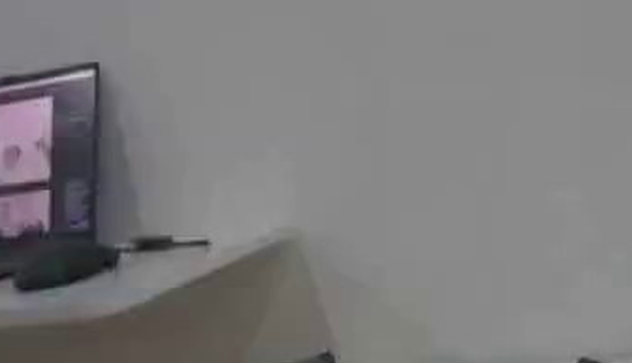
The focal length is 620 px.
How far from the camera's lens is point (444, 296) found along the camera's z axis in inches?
30.37

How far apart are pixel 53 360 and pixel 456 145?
26.25 inches

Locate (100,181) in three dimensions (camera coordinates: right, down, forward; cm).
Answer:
(-29.5, 0.2, 93.7)

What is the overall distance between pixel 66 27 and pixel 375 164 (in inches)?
19.01

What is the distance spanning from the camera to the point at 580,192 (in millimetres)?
701

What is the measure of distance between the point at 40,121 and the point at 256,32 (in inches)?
13.02

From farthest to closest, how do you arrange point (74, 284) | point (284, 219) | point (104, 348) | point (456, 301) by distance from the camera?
point (104, 348) → point (284, 219) → point (456, 301) → point (74, 284)

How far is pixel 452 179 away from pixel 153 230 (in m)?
0.43

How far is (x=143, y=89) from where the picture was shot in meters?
0.91

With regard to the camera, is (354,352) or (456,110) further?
(354,352)

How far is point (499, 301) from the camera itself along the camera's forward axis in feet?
2.45

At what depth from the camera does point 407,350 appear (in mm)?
795

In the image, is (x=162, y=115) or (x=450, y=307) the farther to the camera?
(x=162, y=115)

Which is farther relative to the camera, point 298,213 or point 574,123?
point 298,213

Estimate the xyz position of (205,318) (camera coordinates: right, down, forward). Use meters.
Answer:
(-0.146, 0.190, 0.883)

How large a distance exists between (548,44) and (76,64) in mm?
637

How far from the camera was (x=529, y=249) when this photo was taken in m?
0.73

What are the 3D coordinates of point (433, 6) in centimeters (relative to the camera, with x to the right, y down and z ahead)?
(14.5, -21.3, 75.3)

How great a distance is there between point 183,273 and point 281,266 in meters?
0.26

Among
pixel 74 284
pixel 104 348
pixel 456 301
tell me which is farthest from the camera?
pixel 104 348

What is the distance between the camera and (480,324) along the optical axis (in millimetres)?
757

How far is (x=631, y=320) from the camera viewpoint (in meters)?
0.69

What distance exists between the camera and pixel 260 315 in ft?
2.84
